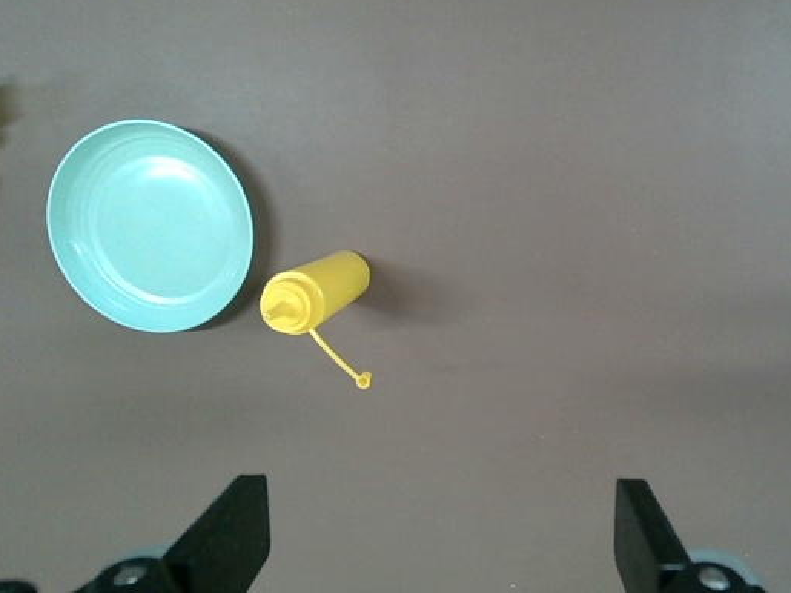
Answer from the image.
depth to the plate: 22.4 inches
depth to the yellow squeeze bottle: 16.9 inches
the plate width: 7.9 inches
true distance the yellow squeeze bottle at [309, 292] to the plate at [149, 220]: 9.8 inches
